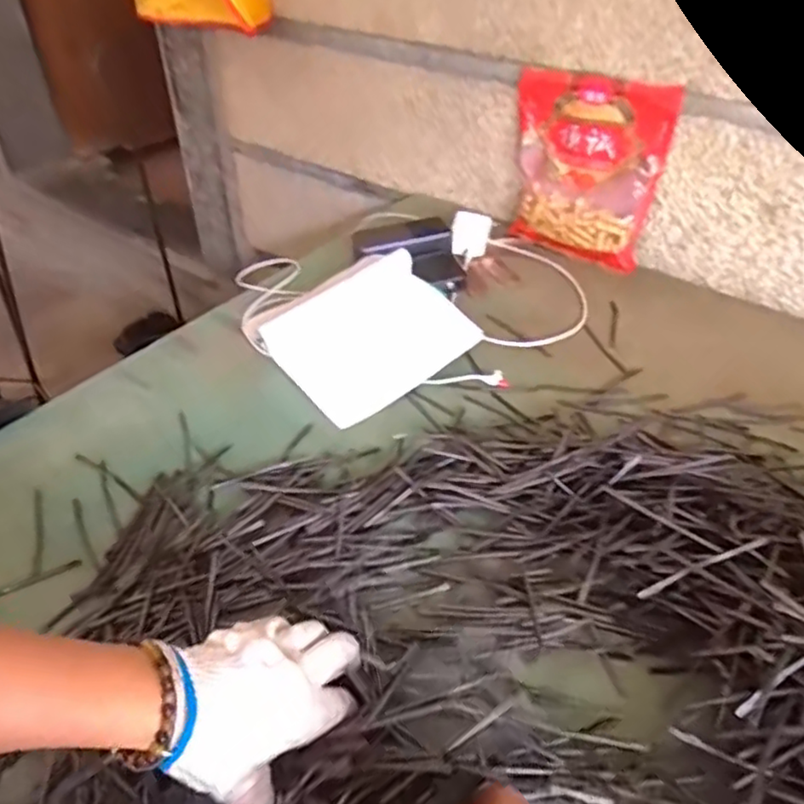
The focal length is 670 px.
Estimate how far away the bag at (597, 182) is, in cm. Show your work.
Edges: (603, 74), (578, 256)
Physical span ~ 24.9 cm
Span in pixels = sqrt((603 - 578)**2 + (256 - 74)**2) = 184 px
Distance = focal length * physical span / span in pixels = 670 * 24.9 / 184 = 90.7 cm
